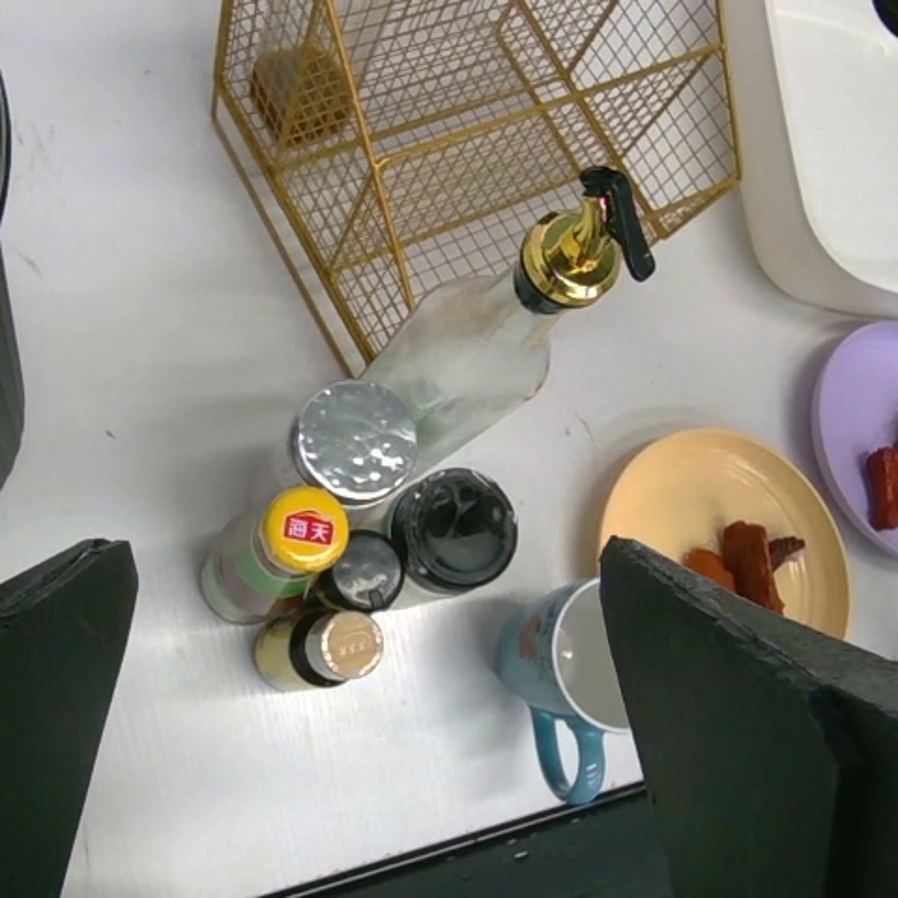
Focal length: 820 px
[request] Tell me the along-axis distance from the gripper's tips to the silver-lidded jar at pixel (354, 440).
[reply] Only counting the approach direction, the silver-lidded jar at pixel (354, 440) is forward of the fingertip plane by 158 mm.
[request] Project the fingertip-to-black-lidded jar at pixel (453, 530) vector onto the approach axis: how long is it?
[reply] The along-axis distance from the fingertips to the black-lidded jar at pixel (453, 530) works out to 151 mm.
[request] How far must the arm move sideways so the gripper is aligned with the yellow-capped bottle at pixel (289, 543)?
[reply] The side offset from the fingertips to the yellow-capped bottle at pixel (289, 543) works out to 30 mm left.
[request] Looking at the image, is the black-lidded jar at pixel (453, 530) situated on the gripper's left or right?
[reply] The black-lidded jar at pixel (453, 530) lies to the gripper's right.
